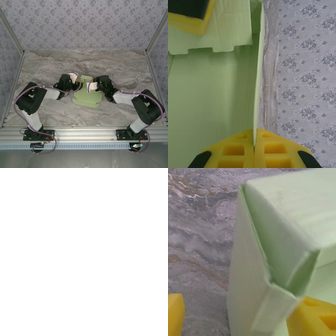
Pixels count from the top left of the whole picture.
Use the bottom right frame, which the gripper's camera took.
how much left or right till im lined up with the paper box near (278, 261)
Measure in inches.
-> right 0.5 in
